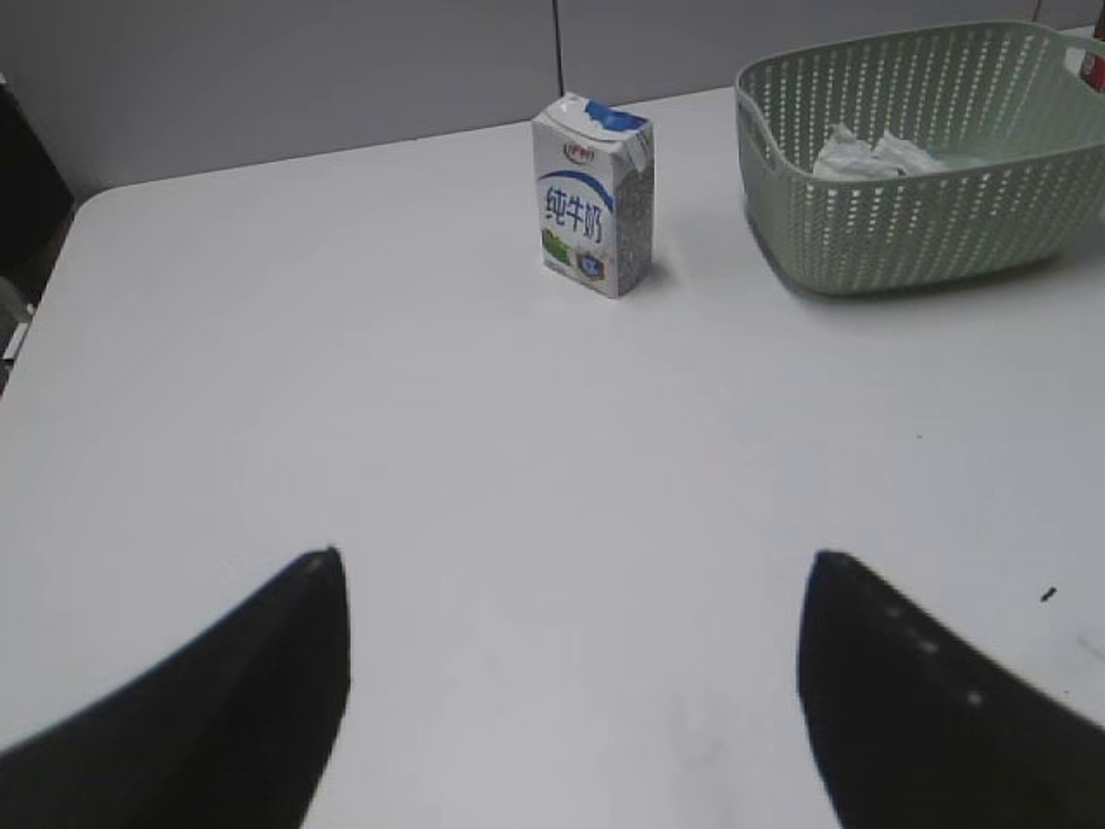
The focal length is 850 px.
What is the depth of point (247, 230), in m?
0.614
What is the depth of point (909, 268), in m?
0.485
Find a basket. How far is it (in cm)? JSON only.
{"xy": [985, 94], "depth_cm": 58.6}
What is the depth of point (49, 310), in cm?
56.4
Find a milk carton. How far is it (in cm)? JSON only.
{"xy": [593, 147], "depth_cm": 45.9}
